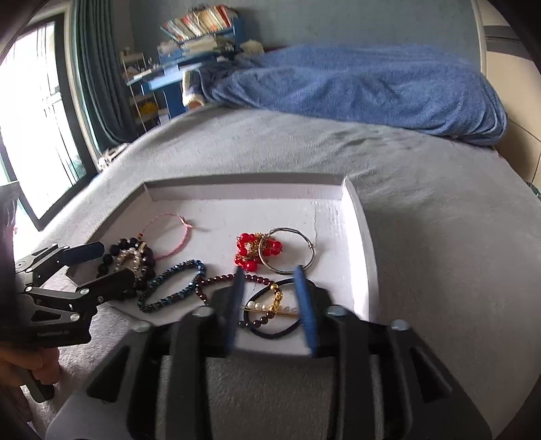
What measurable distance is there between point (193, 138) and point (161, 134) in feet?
0.418

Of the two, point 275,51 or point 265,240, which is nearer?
point 265,240

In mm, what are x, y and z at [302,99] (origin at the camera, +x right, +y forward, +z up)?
(127, 660, 447)

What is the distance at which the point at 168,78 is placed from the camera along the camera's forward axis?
3.608 feet

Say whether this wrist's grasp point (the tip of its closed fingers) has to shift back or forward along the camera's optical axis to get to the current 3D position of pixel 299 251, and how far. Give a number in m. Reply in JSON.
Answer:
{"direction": "forward", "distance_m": 0.064}

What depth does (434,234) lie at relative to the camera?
18.8 centimetres

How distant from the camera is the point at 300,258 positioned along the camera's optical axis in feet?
0.611

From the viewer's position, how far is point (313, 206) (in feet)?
0.783

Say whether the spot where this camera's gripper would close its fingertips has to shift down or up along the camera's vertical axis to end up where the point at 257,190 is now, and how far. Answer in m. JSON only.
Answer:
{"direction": "up", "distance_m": 0.075}

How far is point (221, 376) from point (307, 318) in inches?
3.58

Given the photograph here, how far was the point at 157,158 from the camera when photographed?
1.459 ft

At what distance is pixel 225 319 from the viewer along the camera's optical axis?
0.244 ft

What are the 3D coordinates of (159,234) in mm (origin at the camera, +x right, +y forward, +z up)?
(-134, 233, -15)

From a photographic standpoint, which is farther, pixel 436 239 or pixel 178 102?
pixel 178 102

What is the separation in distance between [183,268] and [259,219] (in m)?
0.099

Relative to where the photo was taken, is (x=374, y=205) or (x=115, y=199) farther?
(x=115, y=199)

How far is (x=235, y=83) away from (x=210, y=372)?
3.033 ft

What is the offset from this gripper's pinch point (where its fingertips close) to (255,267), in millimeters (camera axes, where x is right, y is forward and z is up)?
(-12, 49, -3)

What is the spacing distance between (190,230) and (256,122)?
1.572 feet

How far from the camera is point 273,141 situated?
42.8 centimetres

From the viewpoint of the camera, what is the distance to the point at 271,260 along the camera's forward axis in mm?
188

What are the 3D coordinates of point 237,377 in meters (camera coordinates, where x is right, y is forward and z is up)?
(-0.021, 0.113, -0.106)

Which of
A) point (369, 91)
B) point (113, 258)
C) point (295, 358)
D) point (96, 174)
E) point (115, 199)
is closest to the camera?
point (295, 358)

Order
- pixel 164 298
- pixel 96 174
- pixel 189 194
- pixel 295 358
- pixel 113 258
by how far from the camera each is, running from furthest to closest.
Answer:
pixel 96 174, pixel 189 194, pixel 113 258, pixel 164 298, pixel 295 358

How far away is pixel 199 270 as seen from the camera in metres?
0.181

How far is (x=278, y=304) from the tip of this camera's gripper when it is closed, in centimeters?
2.9

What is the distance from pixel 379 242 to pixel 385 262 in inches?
1.04
